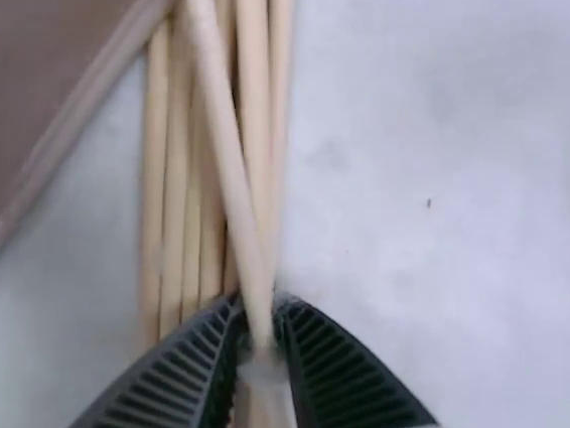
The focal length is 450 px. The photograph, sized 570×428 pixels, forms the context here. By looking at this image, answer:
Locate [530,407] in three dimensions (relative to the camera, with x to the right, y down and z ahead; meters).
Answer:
(0.071, 0.056, 0.132)

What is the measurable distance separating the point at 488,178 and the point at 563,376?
62mm

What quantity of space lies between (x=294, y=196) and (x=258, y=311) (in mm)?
32

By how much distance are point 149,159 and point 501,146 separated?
88 millimetres

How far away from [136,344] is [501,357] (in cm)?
10.7

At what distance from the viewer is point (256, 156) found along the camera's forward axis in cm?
10.9

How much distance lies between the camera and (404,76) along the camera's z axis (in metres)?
0.111

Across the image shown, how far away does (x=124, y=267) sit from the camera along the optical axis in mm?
132

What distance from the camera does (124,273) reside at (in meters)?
0.133

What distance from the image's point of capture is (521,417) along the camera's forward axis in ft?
0.436

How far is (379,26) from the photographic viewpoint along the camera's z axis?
109mm

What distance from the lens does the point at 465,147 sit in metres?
0.114

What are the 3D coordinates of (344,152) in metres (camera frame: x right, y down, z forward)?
(0.015, -0.016, 0.118)

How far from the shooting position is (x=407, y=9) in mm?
108

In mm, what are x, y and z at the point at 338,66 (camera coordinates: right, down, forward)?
(13, -36, 112)

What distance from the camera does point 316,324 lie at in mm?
111

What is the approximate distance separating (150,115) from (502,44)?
0.085 meters

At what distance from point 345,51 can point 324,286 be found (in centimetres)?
6.2
